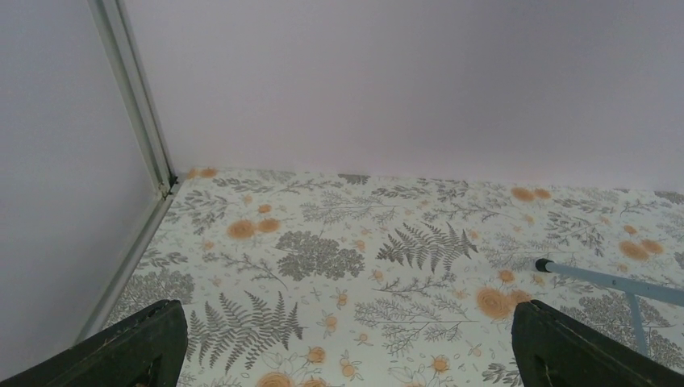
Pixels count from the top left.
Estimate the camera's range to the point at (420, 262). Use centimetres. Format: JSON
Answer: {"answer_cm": 50}
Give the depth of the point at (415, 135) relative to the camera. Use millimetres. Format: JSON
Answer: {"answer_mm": 593}
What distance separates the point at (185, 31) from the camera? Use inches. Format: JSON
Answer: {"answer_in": 19}
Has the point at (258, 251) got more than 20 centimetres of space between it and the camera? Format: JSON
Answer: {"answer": true}
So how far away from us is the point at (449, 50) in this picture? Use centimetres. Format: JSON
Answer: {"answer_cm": 50}
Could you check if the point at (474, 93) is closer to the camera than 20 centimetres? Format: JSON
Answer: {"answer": false}
